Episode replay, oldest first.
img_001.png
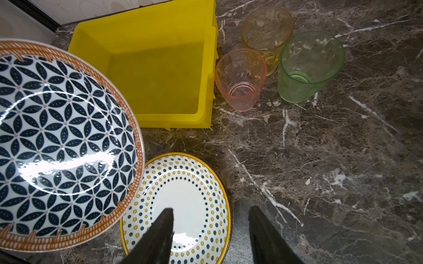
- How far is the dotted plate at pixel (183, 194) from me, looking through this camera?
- 29.0cm
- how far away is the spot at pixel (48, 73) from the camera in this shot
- 15.5cm
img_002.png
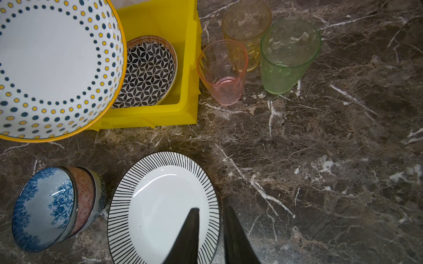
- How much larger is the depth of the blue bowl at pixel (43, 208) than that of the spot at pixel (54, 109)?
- 7.5cm
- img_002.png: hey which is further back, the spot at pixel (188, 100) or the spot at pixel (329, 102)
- The spot at pixel (329, 102)
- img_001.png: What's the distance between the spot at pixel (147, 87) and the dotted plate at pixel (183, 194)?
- 26.6cm
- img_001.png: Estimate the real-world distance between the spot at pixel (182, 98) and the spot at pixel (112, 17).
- 23.9cm
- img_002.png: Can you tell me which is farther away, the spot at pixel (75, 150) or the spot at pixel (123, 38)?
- The spot at pixel (75, 150)
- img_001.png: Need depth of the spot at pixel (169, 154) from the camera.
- 28.2cm
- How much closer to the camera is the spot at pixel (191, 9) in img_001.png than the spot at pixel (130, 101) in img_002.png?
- 5.1cm
